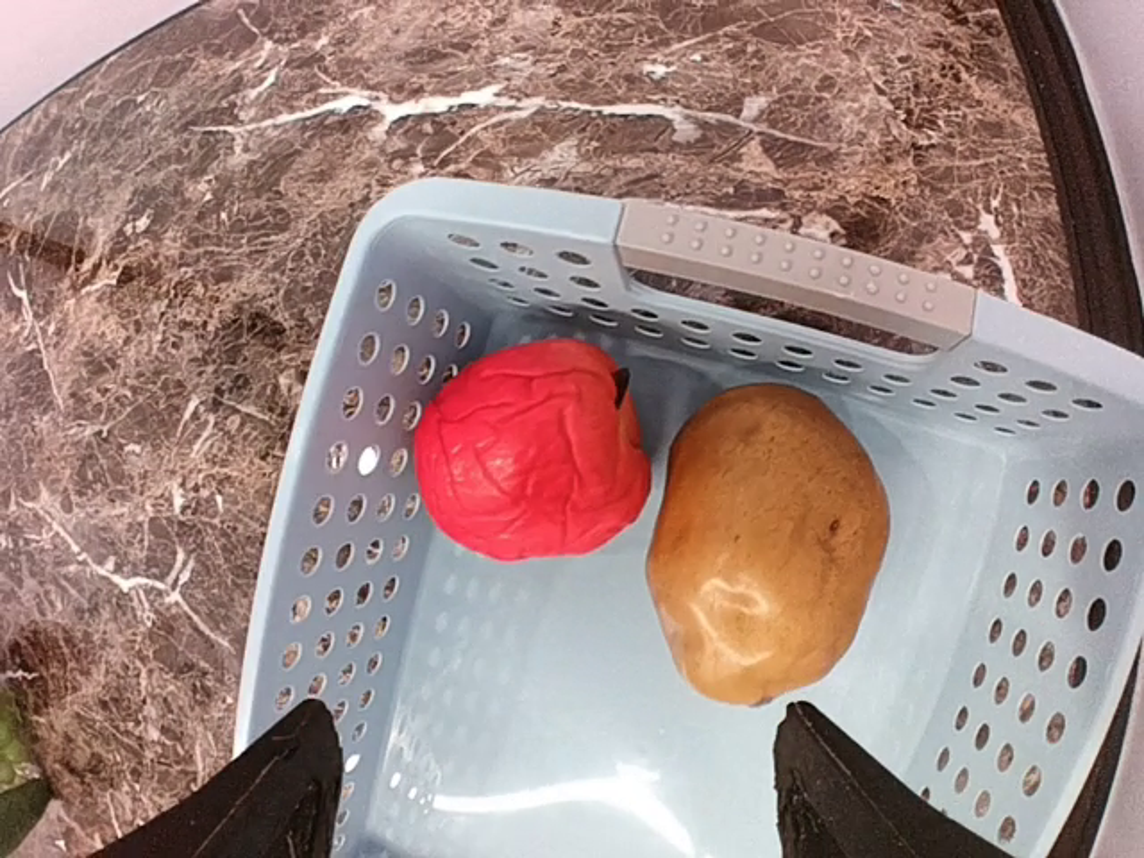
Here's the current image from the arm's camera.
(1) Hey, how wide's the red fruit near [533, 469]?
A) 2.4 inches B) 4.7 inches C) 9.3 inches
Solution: A
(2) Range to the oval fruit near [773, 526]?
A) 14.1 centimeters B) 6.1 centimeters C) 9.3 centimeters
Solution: A
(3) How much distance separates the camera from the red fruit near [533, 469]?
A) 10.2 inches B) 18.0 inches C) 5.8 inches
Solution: C
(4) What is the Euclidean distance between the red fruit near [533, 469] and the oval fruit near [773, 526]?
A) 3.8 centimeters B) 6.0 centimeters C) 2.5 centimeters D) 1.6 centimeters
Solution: B
